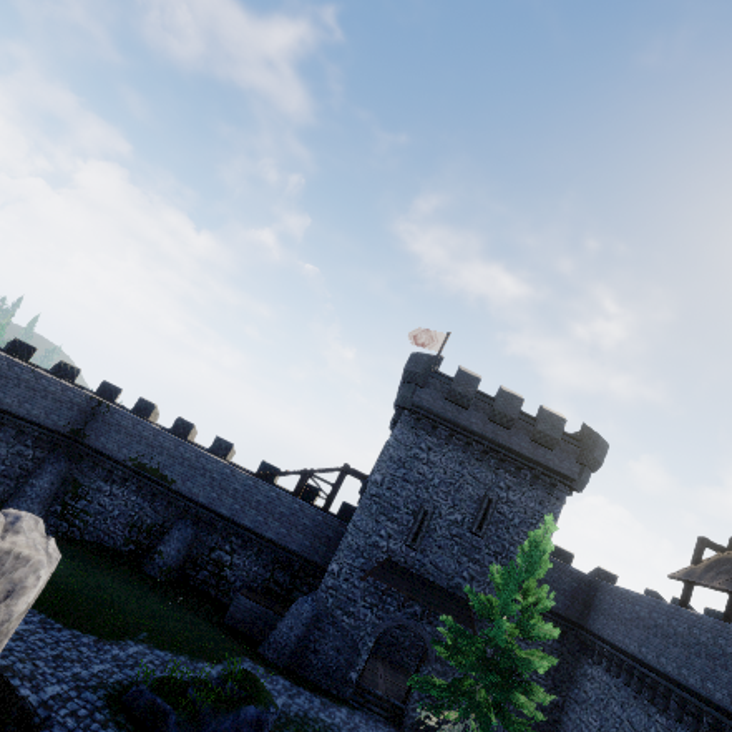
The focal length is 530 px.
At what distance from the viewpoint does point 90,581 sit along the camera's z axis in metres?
24.6

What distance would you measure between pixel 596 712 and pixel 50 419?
32118 mm

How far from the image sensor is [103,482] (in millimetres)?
32140

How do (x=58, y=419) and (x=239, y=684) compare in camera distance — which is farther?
(x=58, y=419)

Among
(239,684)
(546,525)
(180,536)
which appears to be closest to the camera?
(239,684)

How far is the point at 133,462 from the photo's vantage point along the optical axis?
105 ft

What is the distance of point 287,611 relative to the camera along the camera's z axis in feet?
89.2

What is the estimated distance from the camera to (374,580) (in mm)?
27357

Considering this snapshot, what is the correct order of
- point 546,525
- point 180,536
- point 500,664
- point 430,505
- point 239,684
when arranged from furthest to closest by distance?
point 180,536 → point 430,505 → point 546,525 → point 500,664 → point 239,684

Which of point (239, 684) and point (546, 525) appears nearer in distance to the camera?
point (239, 684)

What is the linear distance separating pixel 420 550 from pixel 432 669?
5.47 m

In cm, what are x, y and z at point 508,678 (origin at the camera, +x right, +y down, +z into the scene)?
(508, 1094, 1879)

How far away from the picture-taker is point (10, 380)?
98.1 feet

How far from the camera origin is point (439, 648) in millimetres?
20569

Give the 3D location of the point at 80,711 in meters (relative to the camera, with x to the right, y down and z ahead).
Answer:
(-7.31, 8.92, 14.52)

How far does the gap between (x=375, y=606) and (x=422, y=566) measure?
2.99 m

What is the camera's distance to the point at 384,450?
3206 cm

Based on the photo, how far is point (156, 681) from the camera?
16.5 m

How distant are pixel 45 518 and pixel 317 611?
662 inches

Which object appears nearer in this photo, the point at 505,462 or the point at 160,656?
the point at 160,656

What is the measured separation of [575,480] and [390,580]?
10937 millimetres

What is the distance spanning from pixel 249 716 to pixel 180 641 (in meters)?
7.52

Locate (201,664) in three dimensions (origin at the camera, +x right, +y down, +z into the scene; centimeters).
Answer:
(-630, 1163, 2153)
